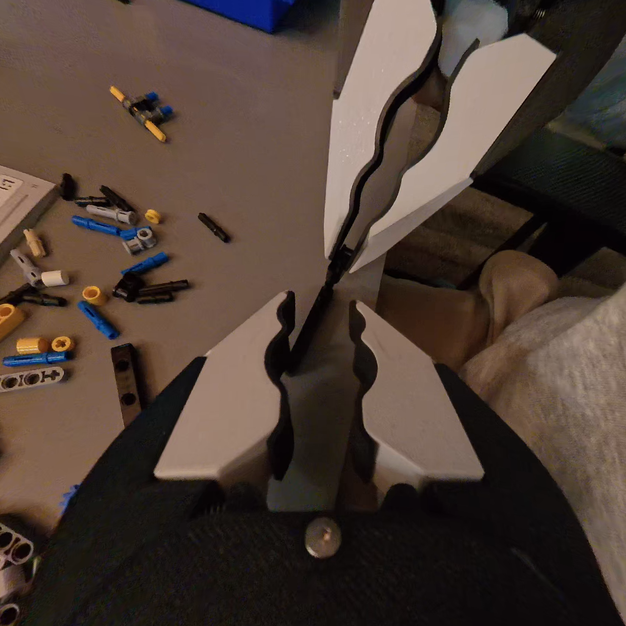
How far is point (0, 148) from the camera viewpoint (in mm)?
195

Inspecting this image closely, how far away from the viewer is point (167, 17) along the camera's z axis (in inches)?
10.76

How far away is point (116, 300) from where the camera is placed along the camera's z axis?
0.538 feet

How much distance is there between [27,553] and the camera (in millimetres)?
114

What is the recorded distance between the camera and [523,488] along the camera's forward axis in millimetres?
57

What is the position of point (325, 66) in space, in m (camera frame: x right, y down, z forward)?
(0.012, -0.212, 0.277)

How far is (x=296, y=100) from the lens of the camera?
0.252 metres

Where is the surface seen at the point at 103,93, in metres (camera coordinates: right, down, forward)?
(-0.142, -0.149, 0.226)

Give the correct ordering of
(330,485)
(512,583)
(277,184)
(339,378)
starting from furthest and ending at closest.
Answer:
(277,184) → (339,378) → (330,485) → (512,583)

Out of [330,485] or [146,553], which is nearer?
[146,553]

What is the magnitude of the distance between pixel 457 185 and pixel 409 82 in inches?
1.61

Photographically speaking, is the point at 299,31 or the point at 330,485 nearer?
the point at 330,485

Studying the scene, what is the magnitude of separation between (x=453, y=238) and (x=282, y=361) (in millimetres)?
1235

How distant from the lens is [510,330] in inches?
7.64

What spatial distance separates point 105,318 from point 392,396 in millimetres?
150

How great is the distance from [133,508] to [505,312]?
248 mm

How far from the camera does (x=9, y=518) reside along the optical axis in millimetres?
119

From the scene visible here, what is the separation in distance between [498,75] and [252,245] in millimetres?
136

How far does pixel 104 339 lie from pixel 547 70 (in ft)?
0.687

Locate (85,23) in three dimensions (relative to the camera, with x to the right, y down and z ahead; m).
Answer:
(-0.171, -0.219, 0.255)

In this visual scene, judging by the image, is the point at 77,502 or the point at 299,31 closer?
the point at 77,502

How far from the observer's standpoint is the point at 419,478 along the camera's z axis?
0.199ft

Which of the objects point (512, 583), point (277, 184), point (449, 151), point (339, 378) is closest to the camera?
point (512, 583)
